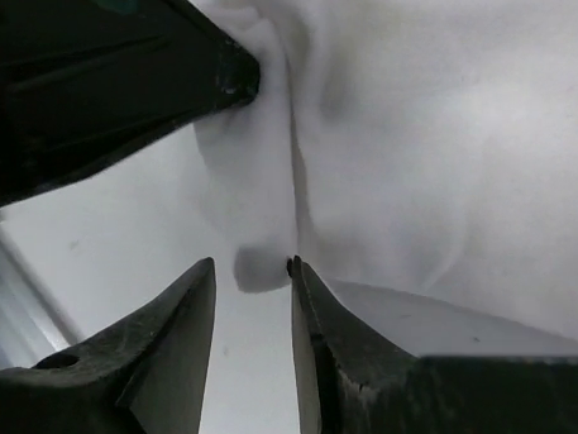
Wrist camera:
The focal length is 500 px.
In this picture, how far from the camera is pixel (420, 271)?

around 14.7cm

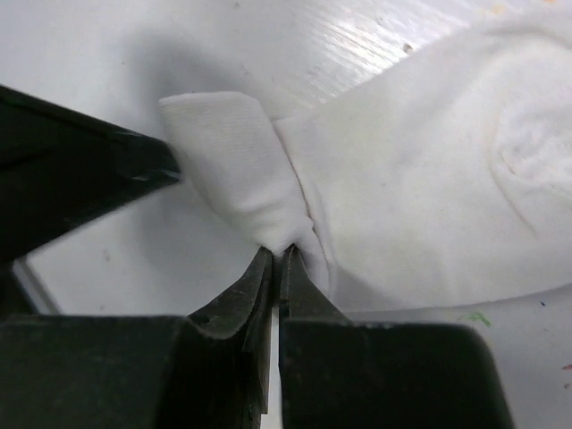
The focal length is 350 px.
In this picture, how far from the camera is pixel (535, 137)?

around 11.3cm

